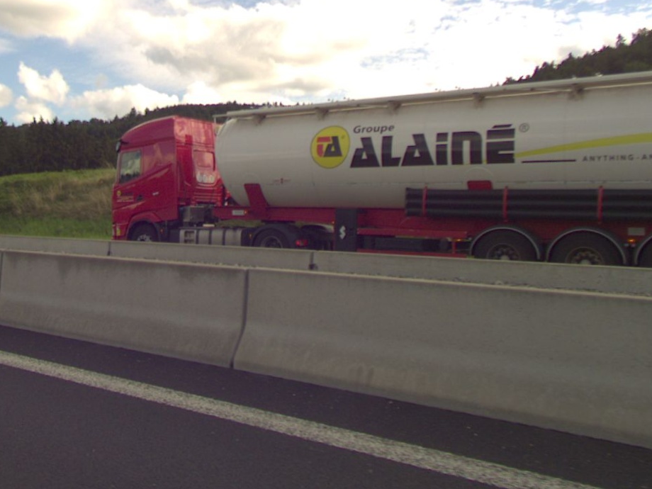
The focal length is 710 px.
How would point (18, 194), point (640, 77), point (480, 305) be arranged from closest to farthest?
point (480, 305) < point (640, 77) < point (18, 194)

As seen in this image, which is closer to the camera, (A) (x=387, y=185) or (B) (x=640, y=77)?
(B) (x=640, y=77)

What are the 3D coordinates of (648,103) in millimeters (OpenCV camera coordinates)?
(5152, -2289, 12792)

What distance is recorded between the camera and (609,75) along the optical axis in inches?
512

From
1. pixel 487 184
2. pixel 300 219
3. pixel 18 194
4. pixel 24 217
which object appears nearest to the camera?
pixel 487 184

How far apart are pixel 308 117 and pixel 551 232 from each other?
5481 millimetres

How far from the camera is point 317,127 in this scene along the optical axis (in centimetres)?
1577

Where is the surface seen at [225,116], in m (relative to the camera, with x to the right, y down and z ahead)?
(-2.39, -2.98, 16.73)

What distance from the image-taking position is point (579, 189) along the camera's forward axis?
43.5ft

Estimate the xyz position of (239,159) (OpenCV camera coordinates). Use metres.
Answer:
(-2.09, -2.01, 16.95)

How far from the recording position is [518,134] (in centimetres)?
1362

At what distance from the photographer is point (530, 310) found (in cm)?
500

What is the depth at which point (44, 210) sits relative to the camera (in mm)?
36144

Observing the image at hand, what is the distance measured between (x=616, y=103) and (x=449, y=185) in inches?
121

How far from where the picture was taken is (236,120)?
17.0m

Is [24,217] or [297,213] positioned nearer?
[297,213]

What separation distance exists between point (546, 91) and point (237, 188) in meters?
6.86

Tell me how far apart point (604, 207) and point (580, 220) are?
16.2 inches

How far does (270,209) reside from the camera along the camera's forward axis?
54.9 feet

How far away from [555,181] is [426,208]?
101 inches

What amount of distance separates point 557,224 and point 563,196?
25.9 inches

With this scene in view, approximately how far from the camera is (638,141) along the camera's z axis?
12750mm
